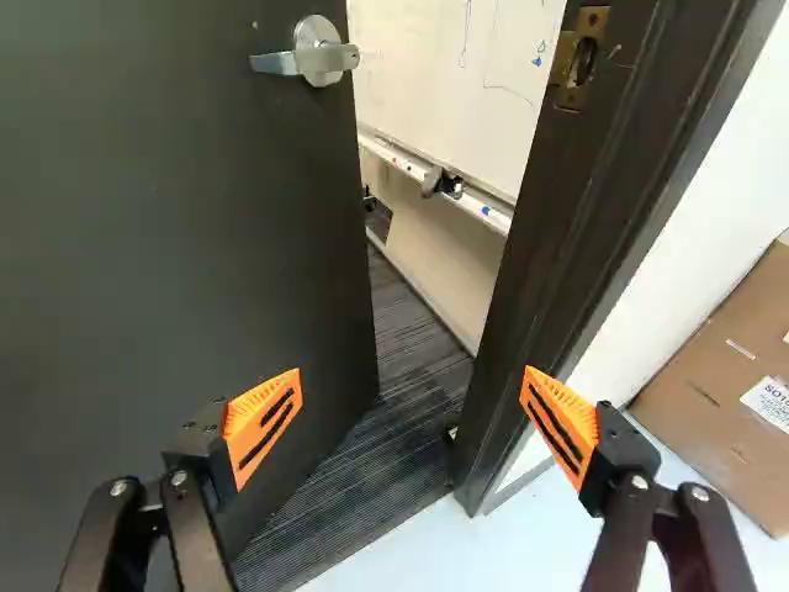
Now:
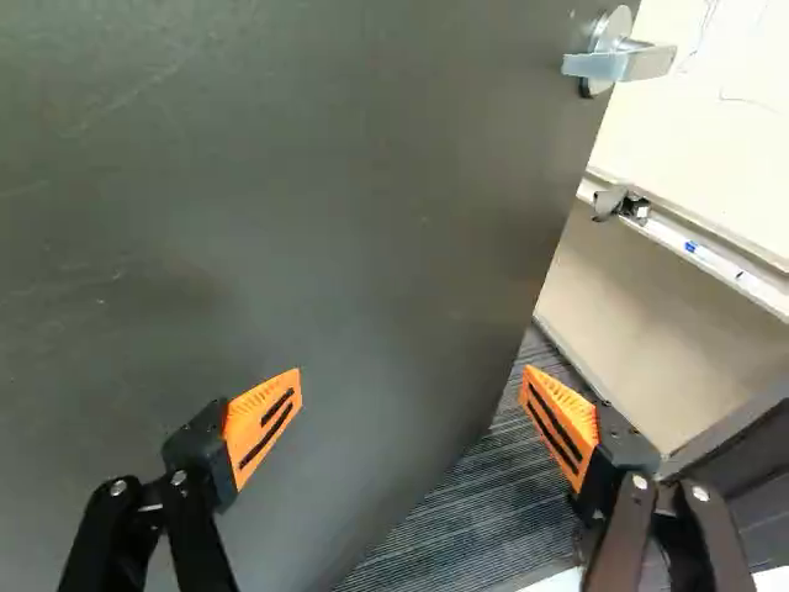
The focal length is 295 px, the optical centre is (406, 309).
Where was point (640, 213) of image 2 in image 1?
[457, 189]
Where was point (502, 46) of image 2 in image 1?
[173, 48]
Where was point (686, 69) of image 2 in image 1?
[462, 64]
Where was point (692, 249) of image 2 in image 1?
[486, 212]
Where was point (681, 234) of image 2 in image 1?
[479, 201]
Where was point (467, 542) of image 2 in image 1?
[358, 493]
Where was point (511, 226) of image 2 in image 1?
[280, 192]
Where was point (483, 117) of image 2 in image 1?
[183, 100]
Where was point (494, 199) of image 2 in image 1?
[241, 167]
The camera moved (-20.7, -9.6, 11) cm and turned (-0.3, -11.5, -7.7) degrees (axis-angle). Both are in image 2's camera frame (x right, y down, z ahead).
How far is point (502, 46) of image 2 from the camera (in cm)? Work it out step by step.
In image 1: (173, 48)
Lens distortion: too large to triangulate
Estimated depth ≈ 21.6 cm
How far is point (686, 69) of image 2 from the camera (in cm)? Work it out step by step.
In image 1: (462, 64)
Lens distortion: too large to triangulate
Estimated depth ≈ 58.7 cm
